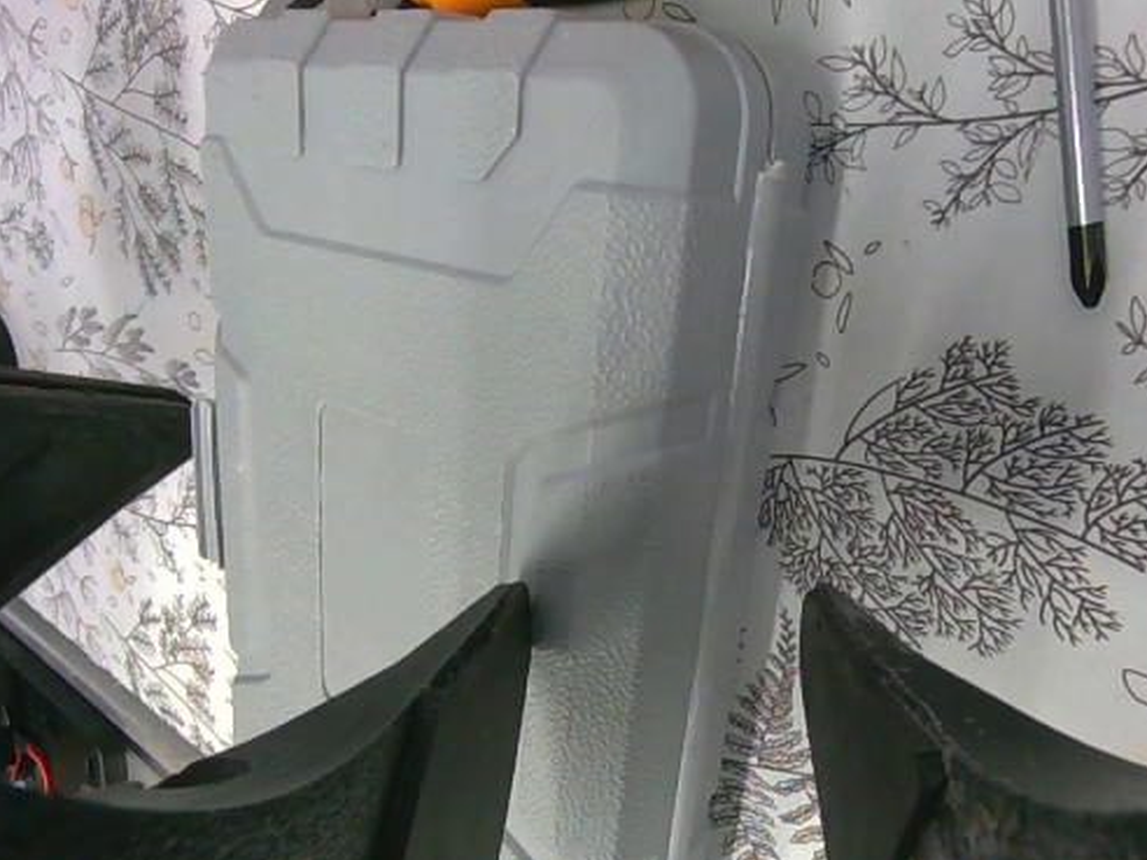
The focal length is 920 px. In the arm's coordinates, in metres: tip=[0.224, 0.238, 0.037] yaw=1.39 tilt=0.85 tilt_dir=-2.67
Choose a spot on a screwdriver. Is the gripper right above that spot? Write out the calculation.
Screwdriver: at (1071, 113)
Spot straight below the gripper: (666, 606)
Gap right in the image ≈ 0.049 m
Gap up in the image ≈ 0.076 m
Image right, in the arm's axes = (cos(yaw), sin(yaw)) = (cos(1.39), sin(1.39)) = (0.180, 0.984)
Image up, in the arm's axes = (-sin(yaw), cos(yaw)) = (-0.984, 0.180)
Move = gap right × image right + gap up × image up = 0.049 × (0.180, 0.984) + 0.076 × (-0.984, 0.180) = (-0.066, 0.062) m
Target = tip + move = (0.224, 0.238) + (-0.066, 0.062) = (0.158, 0.300) m
Distance to move = √((-0.066)² + 0.062²) = 0.091 m
Lined up (within 0.02 m)? 0.091 ≥ 0.02, so no
